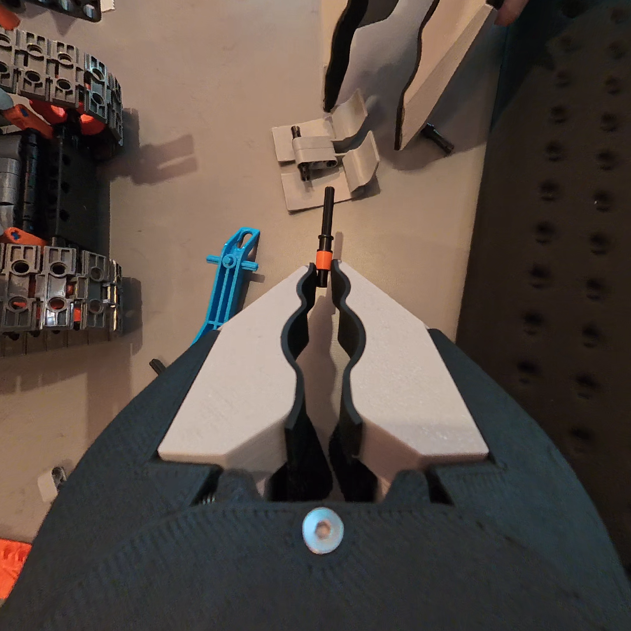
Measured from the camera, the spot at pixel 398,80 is 7.6 in away.
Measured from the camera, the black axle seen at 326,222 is 5.9 in away.
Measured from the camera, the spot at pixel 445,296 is 6.7 in away.
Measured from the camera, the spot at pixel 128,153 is 8.2 in away.
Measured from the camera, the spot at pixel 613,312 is 5.5 in away.
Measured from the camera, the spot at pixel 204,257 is 7.5 in away.
